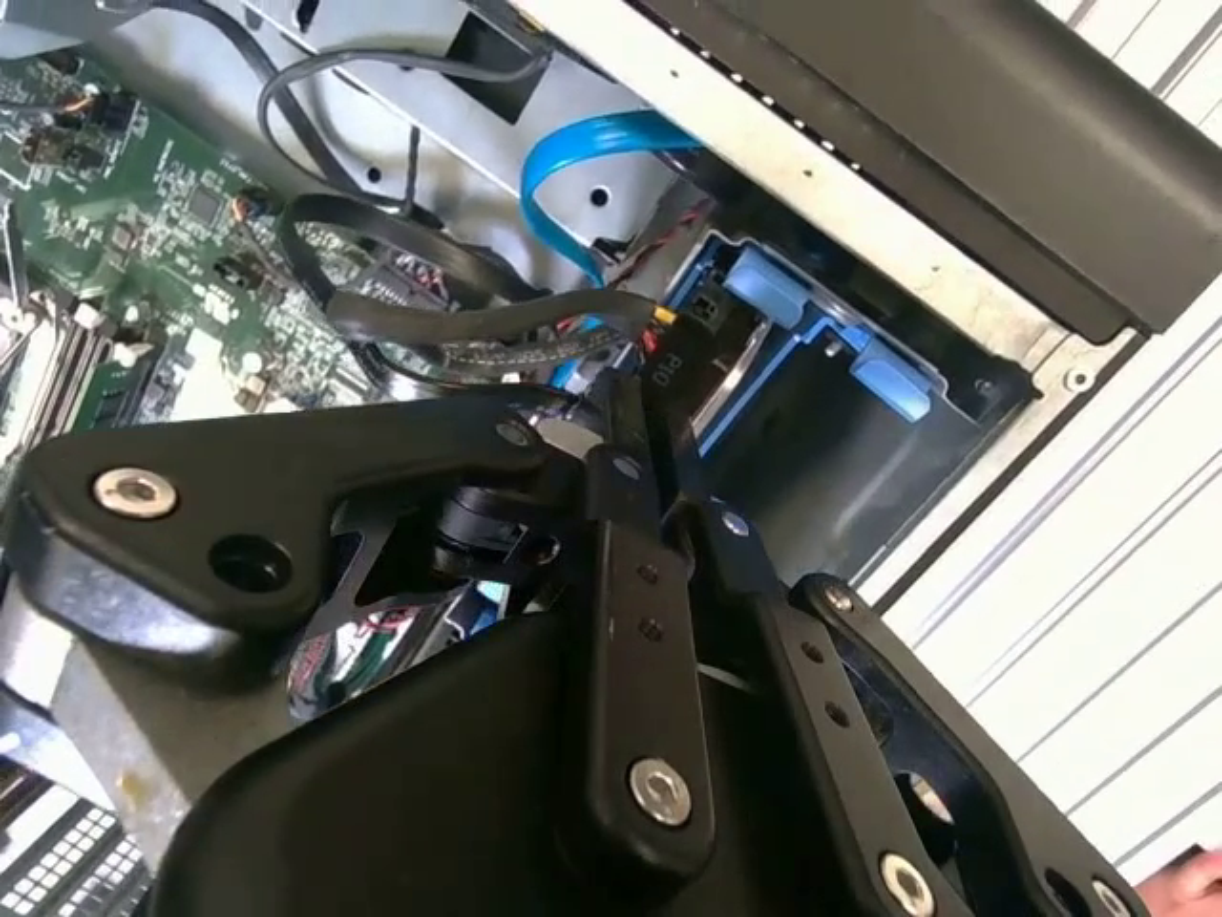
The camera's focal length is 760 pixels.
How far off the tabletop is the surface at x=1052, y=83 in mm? 160 millimetres
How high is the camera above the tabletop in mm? 305 millimetres
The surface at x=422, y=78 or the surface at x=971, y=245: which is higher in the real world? The surface at x=971, y=245
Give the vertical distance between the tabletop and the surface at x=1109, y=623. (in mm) 0 millimetres
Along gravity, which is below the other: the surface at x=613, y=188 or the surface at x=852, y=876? The surface at x=613, y=188
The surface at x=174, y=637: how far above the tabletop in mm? 252 millimetres
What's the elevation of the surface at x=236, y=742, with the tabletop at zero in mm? 254 millimetres
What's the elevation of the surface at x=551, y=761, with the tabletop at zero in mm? 247 millimetres
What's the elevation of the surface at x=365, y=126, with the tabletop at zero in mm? 0 millimetres
